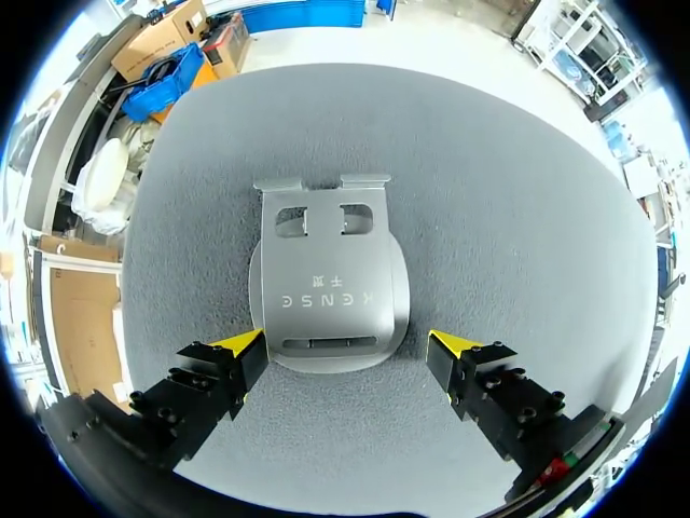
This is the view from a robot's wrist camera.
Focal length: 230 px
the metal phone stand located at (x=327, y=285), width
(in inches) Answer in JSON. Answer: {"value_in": 3.3}
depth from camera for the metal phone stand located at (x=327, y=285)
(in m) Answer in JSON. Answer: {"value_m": 0.097}
